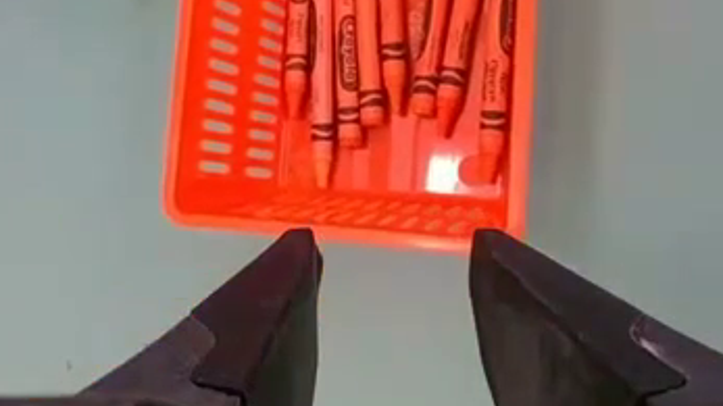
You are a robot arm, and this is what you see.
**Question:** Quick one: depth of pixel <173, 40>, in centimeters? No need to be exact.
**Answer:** 28 centimeters

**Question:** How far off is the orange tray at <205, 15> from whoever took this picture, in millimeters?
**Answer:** 218 millimeters

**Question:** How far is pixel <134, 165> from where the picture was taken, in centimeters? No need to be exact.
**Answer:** 29 centimeters

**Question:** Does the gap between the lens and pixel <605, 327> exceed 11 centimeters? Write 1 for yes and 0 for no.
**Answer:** 0

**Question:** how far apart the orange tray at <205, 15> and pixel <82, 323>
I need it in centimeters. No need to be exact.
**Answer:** 15 centimeters

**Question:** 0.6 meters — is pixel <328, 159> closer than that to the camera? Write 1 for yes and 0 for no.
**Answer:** 1

